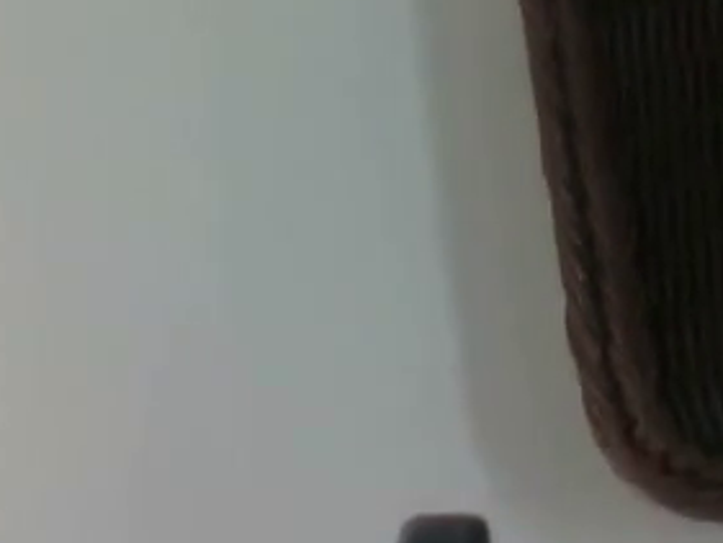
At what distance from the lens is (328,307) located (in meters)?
0.502

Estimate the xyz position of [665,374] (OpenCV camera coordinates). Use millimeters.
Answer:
(92, 32, 477)

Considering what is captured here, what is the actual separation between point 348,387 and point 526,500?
2.55 inches

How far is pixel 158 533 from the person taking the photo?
0.468 metres

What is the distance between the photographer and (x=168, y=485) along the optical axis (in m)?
0.475

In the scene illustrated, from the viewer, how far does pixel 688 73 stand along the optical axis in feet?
1.736

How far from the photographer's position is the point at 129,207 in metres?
0.521

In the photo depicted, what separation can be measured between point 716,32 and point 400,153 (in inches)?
4.68

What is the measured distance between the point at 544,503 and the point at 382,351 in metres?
0.070

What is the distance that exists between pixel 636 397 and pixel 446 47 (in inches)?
7.31

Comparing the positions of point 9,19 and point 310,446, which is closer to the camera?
point 310,446

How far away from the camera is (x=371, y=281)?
19.91 inches

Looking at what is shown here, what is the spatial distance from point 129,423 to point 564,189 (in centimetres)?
15.0

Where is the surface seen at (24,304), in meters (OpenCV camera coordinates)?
(-0.104, 0.010, 0.504)

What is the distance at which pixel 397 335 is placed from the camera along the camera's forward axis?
49.6 cm

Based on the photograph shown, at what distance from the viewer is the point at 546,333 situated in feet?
1.624

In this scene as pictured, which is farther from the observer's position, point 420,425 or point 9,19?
point 9,19

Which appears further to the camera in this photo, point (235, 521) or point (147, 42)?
point (147, 42)

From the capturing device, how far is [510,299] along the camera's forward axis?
19.72 inches

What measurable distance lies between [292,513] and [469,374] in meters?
0.069

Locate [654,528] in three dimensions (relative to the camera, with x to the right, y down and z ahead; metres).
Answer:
(0.086, 0.076, 0.463)
